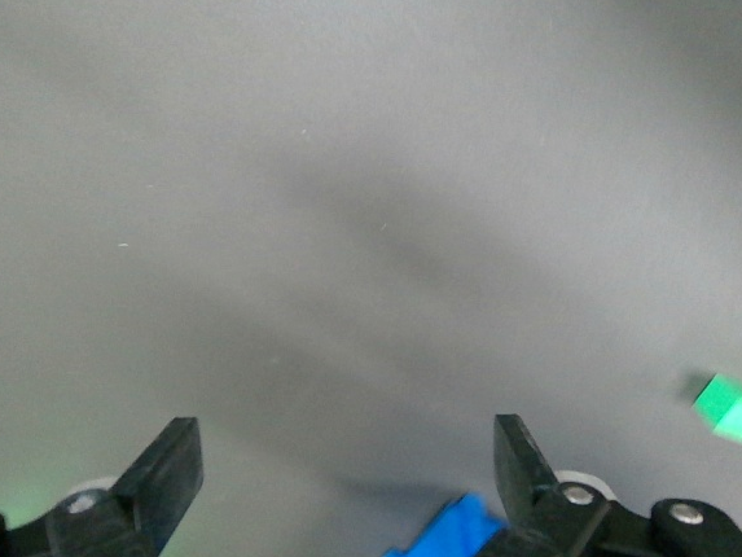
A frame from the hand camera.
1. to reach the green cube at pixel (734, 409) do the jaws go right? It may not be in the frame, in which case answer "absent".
Yes
